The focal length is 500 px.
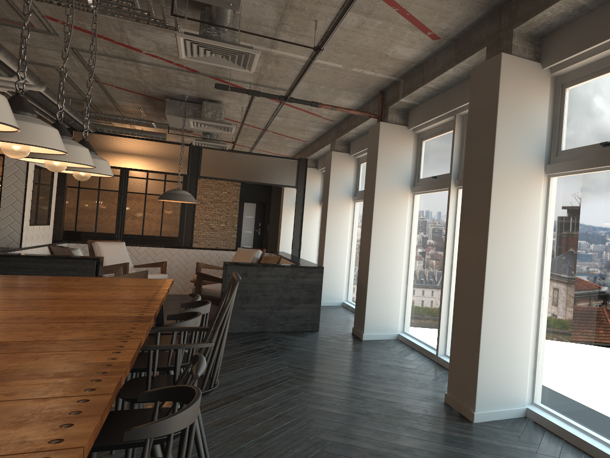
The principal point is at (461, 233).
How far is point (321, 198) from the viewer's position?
11.3m

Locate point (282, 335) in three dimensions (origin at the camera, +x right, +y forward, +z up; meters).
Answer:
(-2.16, 5.95, -1.22)

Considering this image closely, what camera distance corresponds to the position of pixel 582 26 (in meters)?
3.38

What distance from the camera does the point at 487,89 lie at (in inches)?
147

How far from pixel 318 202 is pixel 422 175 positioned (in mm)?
5724

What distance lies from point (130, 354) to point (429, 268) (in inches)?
159

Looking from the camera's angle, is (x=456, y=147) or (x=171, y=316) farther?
(x=456, y=147)

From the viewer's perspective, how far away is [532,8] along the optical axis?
11.4 feet

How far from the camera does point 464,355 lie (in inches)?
147

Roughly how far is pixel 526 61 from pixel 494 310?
186 cm

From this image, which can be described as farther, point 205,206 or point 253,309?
point 205,206

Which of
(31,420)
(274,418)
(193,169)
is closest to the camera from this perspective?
(31,420)

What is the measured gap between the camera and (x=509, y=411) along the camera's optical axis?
3676mm

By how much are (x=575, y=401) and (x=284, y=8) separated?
3.83 meters

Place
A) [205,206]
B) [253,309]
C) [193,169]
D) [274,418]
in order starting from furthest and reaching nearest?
[205,206] > [193,169] > [253,309] > [274,418]

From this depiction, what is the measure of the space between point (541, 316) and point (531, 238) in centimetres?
61

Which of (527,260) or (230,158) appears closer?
(527,260)

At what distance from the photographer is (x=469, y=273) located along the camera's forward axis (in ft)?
12.4

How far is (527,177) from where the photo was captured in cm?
372

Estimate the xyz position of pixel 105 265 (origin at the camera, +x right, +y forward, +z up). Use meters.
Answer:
(-5.22, 7.27, -0.46)

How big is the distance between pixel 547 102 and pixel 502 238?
1.11 meters

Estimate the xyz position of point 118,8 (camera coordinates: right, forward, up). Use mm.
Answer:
(-2668, 3836, 1747)

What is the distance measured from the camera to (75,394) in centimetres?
137
